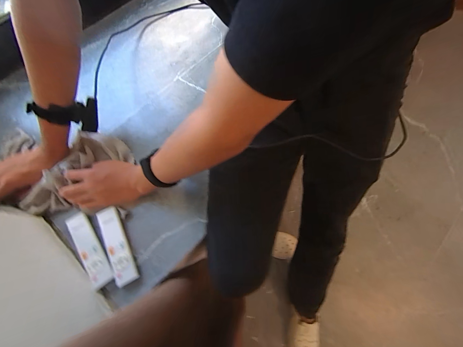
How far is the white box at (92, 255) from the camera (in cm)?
35.7
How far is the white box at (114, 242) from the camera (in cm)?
35.8
